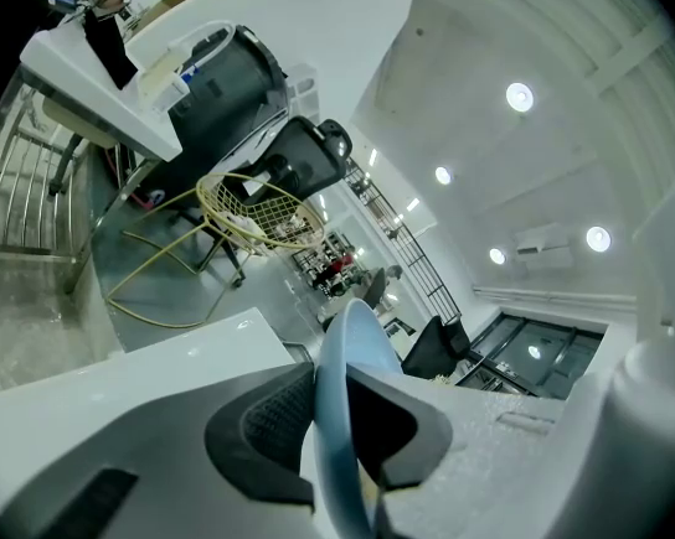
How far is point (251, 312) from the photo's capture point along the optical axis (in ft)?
1.08

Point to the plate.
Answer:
[344, 333]

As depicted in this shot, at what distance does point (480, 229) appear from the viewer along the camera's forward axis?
16.330 feet

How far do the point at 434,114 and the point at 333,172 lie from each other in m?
5.56

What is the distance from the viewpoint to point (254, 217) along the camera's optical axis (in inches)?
33.94

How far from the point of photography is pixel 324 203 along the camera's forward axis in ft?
19.69

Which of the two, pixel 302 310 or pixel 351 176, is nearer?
pixel 302 310

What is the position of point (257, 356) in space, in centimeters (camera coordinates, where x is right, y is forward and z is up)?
(-12.6, 26.9, -14.0)

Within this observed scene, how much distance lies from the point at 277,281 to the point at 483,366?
5.21m

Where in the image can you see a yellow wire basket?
(253, 212)

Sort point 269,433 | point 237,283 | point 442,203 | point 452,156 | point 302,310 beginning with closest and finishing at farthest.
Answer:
point 269,433
point 237,283
point 302,310
point 452,156
point 442,203

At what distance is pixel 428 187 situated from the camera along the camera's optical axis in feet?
18.86

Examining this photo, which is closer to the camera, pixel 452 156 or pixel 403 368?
pixel 403 368

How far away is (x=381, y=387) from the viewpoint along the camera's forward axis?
0.07 metres

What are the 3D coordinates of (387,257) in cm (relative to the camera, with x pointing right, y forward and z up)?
(156.3, 575.5, 38.4)

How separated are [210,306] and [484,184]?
20.377 ft

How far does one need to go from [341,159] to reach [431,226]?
19.741 feet

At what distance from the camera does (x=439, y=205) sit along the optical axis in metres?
5.77

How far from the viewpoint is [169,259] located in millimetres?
731
